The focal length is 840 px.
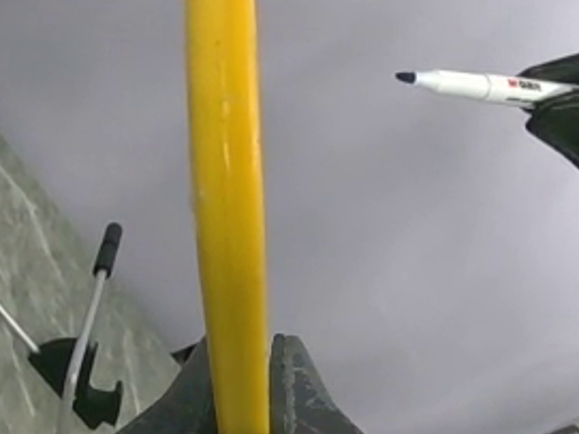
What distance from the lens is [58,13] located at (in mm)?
631

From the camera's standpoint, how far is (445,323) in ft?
2.572

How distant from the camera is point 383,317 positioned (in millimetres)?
777

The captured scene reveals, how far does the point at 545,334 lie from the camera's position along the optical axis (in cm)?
79.4

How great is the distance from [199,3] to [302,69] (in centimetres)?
58.8

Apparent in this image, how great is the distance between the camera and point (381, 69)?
26.05 inches

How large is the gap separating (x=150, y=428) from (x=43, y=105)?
1.965ft

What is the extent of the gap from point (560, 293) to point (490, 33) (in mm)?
264

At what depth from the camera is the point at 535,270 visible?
758 millimetres

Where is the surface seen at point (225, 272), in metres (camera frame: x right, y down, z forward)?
(-0.006, 0.006, 0.085)

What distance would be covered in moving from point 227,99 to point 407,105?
24.16 inches

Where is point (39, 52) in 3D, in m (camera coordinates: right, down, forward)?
(-0.190, -0.125, 0.643)

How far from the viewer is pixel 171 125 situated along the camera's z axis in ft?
2.220

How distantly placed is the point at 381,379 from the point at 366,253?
14.6 cm

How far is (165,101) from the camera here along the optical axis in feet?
2.187

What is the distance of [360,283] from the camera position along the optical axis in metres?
0.757

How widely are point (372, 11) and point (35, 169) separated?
0.980 feet

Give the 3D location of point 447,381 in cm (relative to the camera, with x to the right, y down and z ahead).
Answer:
(15.6, 16.2, 81.8)
